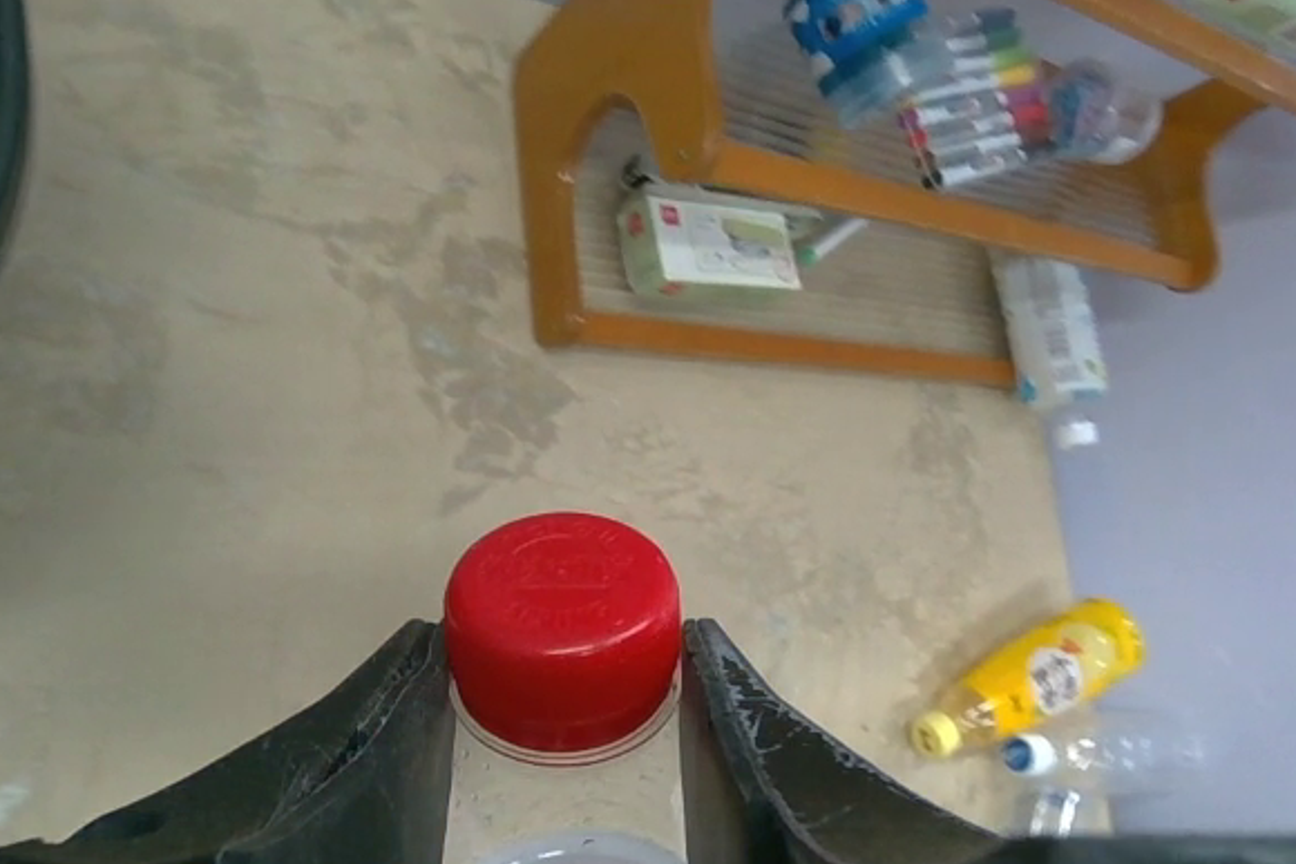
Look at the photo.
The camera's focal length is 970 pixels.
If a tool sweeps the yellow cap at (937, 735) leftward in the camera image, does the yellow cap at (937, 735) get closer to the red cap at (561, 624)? yes
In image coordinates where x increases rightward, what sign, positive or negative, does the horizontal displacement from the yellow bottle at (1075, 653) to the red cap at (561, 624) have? negative
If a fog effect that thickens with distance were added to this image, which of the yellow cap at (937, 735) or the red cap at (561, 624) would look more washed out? the yellow cap
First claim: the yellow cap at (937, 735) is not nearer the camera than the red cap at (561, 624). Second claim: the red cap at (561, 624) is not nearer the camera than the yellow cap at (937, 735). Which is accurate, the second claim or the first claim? the first claim
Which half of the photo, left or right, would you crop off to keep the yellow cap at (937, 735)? left
